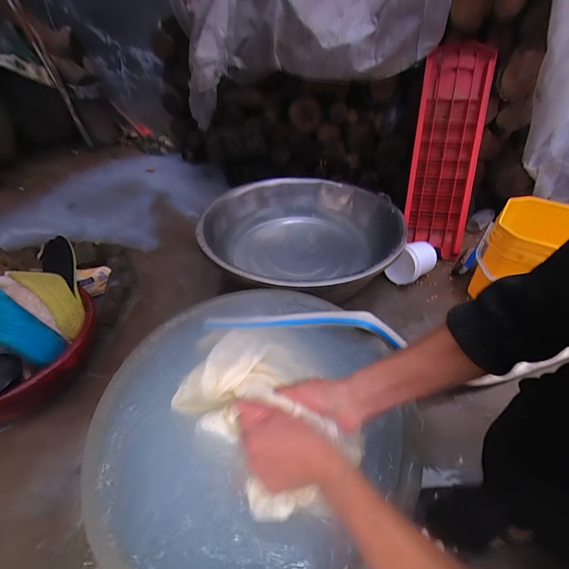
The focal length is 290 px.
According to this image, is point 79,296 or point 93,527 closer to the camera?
point 93,527

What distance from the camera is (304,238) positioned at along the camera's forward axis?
3.581 ft

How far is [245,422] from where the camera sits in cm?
33.6

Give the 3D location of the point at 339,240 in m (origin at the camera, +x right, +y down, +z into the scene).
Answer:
(0.204, -0.162, 1.062)

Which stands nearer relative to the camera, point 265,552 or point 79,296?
point 265,552

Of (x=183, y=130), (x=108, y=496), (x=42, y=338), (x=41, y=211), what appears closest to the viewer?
(x=108, y=496)

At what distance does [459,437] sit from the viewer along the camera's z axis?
396 mm

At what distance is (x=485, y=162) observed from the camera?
3.294ft

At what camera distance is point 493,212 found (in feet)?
3.490

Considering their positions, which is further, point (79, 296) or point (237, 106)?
point (237, 106)

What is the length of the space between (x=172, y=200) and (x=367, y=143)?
0.911 metres

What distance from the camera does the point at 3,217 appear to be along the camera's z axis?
1137mm

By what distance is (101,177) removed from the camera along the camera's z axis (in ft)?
4.883

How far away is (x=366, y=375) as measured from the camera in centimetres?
34.9

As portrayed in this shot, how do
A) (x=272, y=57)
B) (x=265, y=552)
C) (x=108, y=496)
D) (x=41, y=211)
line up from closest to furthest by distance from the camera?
(x=265, y=552)
(x=108, y=496)
(x=272, y=57)
(x=41, y=211)

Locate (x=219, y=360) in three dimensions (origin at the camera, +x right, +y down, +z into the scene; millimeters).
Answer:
(-119, 140, 526)

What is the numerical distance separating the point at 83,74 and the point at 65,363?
163.1 cm

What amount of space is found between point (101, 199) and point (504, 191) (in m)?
1.673

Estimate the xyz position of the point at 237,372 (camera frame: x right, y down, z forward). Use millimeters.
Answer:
(-83, 154, 503)

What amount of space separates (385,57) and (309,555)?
113.9 cm

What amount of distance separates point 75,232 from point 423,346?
1.334 metres

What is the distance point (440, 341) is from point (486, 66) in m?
0.978

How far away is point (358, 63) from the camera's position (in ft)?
2.647
